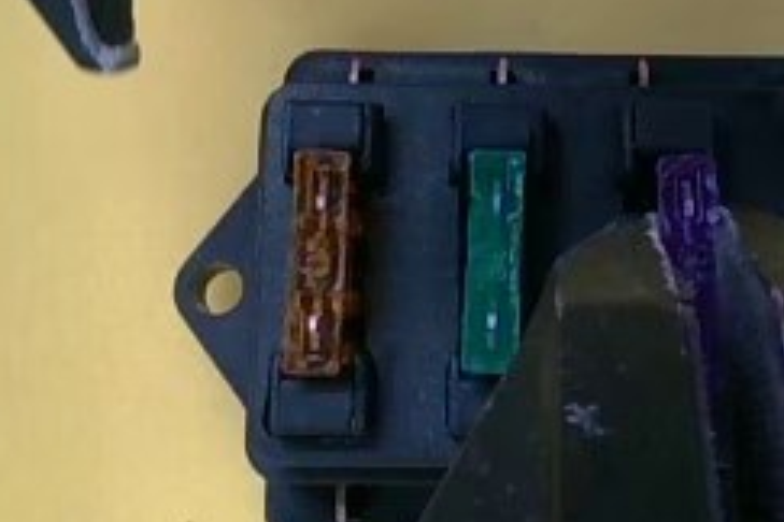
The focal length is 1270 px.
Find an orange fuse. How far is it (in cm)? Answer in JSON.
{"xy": [324, 262], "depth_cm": 11.3}
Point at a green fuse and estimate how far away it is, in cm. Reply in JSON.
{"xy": [488, 262], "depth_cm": 11.3}
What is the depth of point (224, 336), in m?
0.125
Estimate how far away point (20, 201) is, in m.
0.130
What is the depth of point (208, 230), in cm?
13.1
